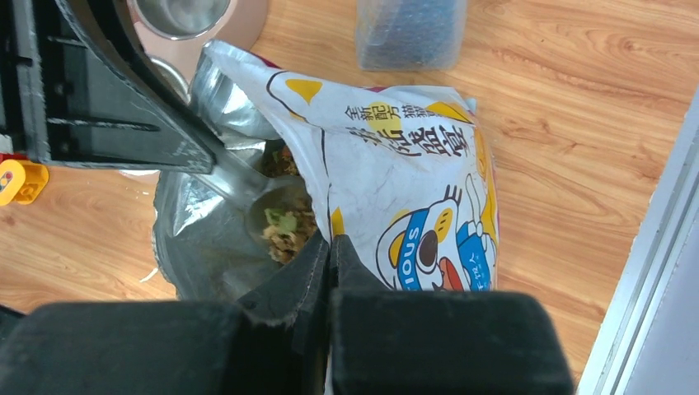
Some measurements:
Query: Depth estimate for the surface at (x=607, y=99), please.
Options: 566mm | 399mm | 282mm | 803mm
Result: 399mm
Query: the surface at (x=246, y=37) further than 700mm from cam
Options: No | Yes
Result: No
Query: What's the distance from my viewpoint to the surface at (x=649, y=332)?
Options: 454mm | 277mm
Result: 454mm
